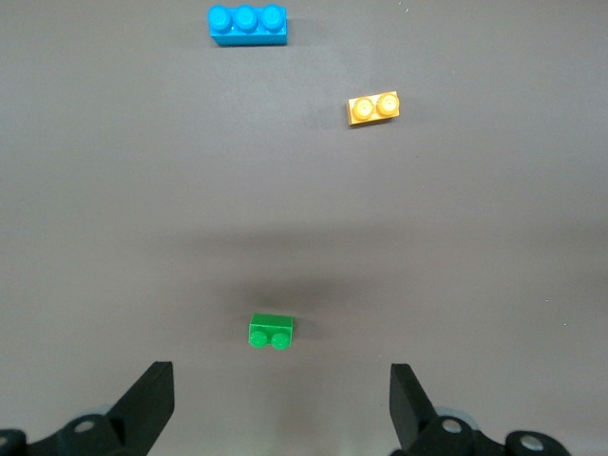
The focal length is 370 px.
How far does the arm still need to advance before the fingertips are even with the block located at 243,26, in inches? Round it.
Approx. 12 in.
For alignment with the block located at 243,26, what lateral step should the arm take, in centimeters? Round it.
Left: 7 cm.
